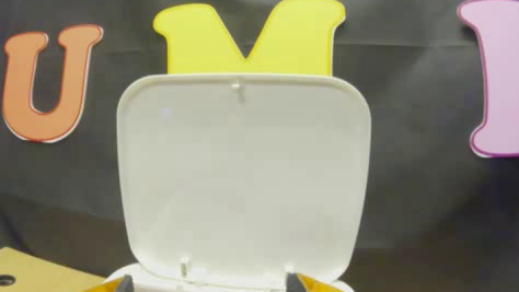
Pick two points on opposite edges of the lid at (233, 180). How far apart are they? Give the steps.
Real span ≈ 19.2 cm
Opposite edges: (120, 180), (366, 180)
Span in pixels = 366 − 120 = 246 px
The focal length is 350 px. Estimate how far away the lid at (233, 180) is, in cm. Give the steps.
Distance from the camera = focal length × real span ÷ span in pixels = 350 × 19.2 ÷ 246 = 27.3 cm
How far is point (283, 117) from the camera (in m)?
0.245
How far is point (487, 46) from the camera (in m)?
0.417
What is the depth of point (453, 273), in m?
0.475
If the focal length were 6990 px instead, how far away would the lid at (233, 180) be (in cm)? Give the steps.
Distance from the camera = focal length × real span ÷ span in pixels = 6990 × 19.2 ÷ 246 = 545.6 cm
